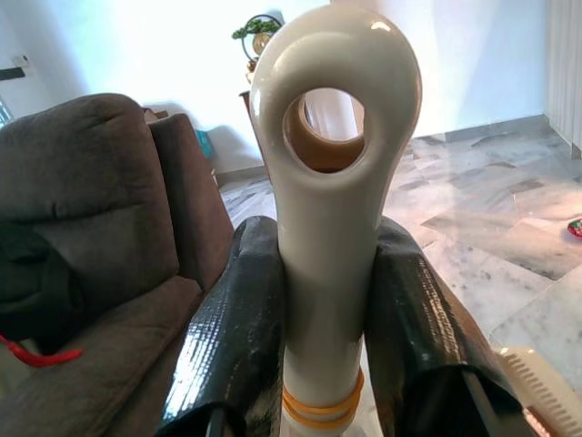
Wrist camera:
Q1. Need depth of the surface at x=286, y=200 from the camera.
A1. about 0.069 meters

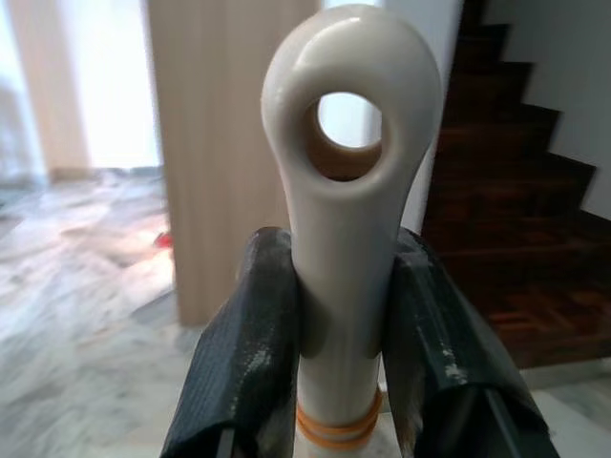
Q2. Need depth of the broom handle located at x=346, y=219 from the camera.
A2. about 0.065 meters

